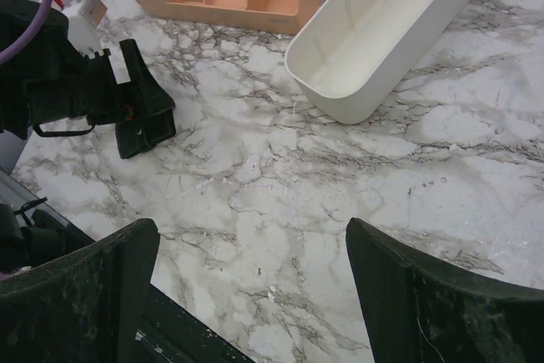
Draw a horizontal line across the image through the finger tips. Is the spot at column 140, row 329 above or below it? below
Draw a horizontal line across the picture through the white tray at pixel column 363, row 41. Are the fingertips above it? no
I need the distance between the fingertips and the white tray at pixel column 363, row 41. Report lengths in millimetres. 362mm
